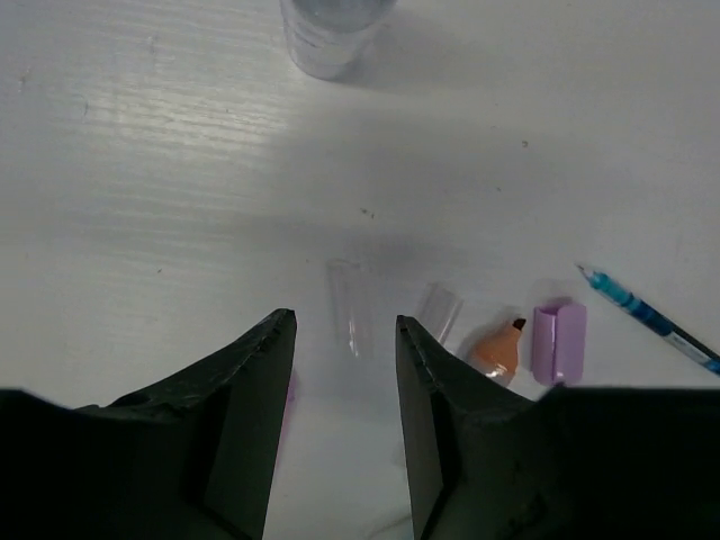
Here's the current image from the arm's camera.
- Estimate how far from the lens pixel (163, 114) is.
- About 7.0 in.
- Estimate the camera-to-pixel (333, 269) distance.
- About 8.0 in.
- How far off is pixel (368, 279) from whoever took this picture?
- About 8.2 in.
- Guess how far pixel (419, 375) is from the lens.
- About 3.6 in.
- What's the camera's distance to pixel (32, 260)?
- About 7.3 in.
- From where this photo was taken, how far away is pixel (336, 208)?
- About 7.8 in.
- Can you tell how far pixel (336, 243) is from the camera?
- About 7.9 in.
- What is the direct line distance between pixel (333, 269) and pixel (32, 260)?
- About 5.1 in.
